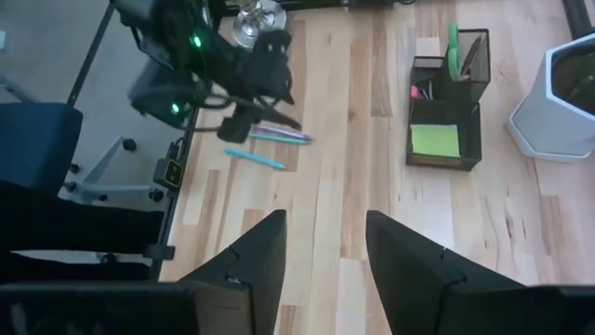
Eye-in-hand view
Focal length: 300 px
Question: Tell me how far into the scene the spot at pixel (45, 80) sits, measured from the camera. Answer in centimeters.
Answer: 209.1

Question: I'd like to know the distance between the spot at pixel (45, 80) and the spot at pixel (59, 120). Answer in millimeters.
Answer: 1345

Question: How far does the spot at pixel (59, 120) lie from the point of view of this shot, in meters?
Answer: 1.148

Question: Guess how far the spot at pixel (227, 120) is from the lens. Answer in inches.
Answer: 16.9

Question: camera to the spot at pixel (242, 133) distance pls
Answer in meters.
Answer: 0.423

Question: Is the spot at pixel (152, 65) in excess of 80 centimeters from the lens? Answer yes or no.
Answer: no

